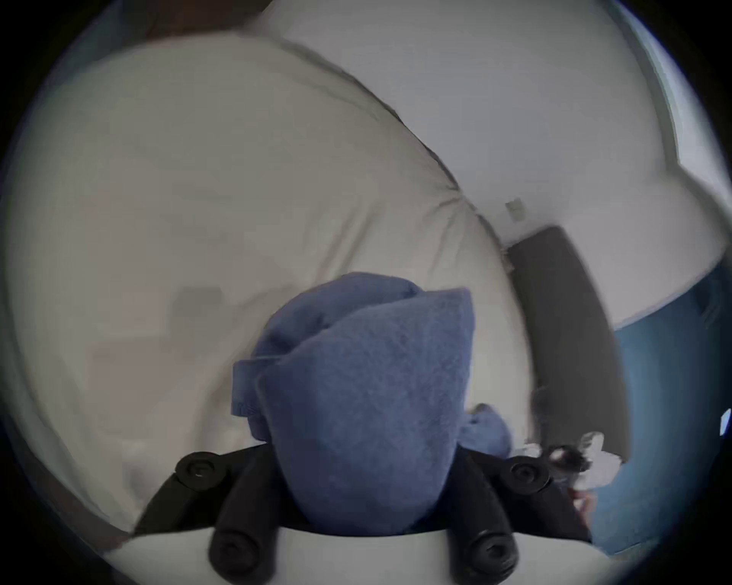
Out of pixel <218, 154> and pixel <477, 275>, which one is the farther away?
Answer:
Pixel <477, 275>
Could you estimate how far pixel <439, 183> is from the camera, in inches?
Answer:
33.7 in
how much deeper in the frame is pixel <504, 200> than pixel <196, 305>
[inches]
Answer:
38.7 in
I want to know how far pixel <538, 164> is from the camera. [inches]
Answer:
34.2 in
